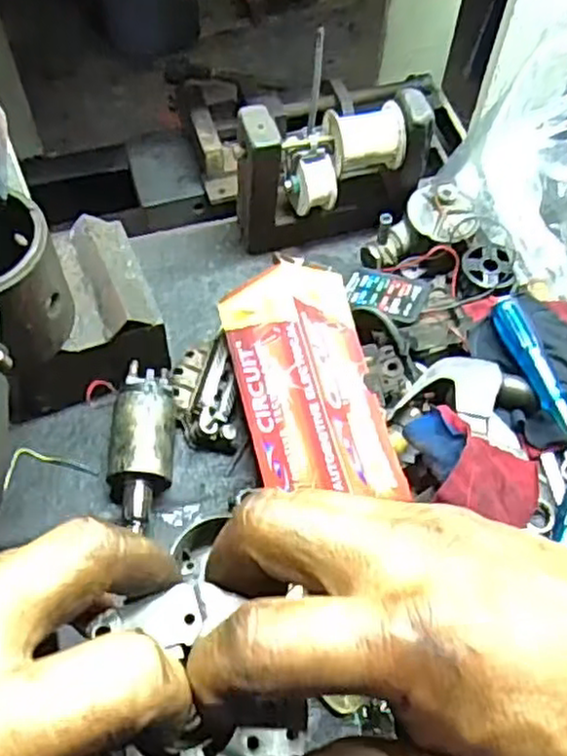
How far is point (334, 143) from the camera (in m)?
0.60
